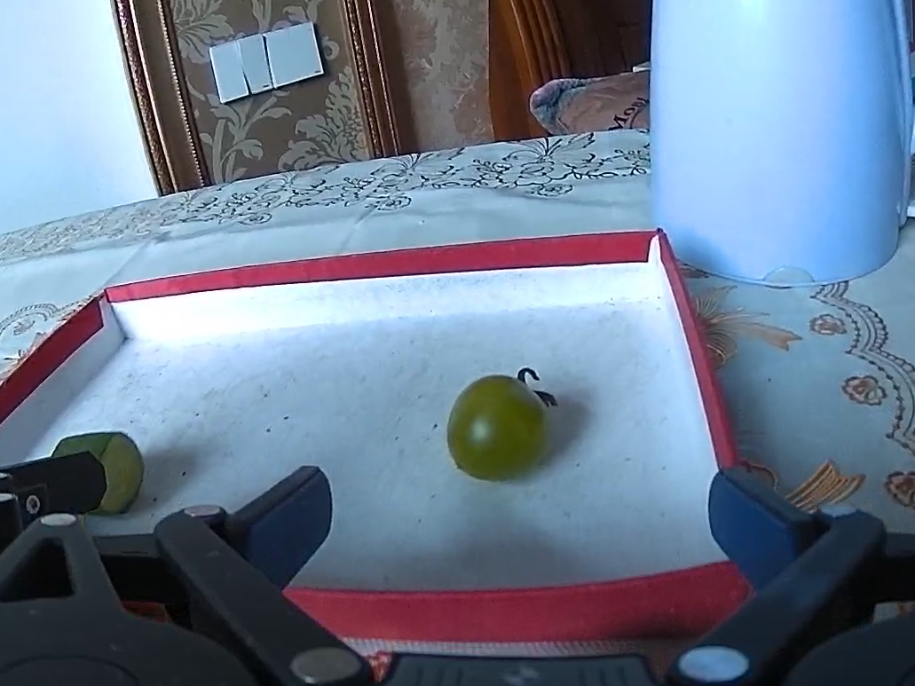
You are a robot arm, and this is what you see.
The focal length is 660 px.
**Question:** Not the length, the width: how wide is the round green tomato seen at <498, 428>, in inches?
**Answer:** 1.3

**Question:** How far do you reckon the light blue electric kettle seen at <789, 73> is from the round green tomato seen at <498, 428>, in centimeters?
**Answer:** 21.3

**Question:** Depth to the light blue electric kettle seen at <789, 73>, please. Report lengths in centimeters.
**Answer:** 27.9

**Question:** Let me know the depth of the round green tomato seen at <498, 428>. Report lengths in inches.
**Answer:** 8.0

